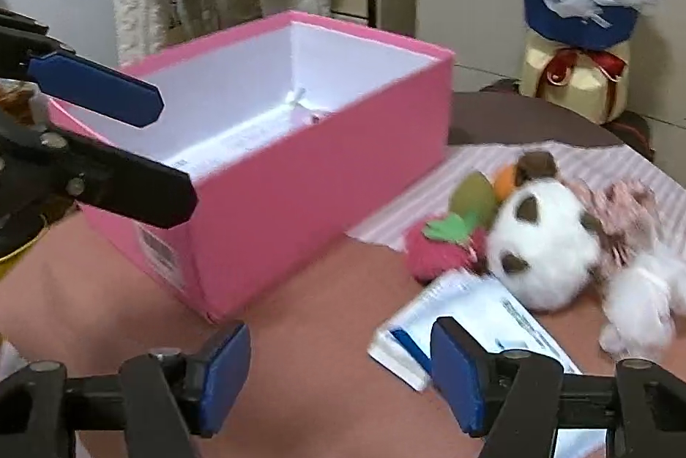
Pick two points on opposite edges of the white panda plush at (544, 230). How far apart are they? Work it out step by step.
Physical span ≈ 7.4 cm
Edge pixels: (497, 278), (578, 197)
Apparent span = √((578 - 497)² + (278 - 197)²) = 115 px
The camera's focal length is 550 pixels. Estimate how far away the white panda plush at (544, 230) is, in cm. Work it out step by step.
Distance = focal length × physical span / apparent span = 550 × 7.4 / 115 = 35.4 cm
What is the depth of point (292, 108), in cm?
60.5
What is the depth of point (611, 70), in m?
0.787
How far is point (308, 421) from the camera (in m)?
0.288
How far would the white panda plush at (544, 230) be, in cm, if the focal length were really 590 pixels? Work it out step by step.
Distance = focal length × physical span / apparent span = 590 × 7.4 / 115 = 38.0 cm
